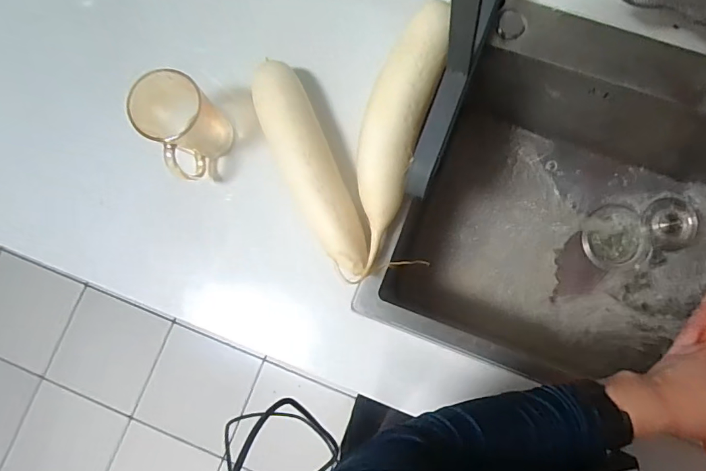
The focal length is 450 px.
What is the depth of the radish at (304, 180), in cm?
50.6
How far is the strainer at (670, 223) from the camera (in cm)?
72.5
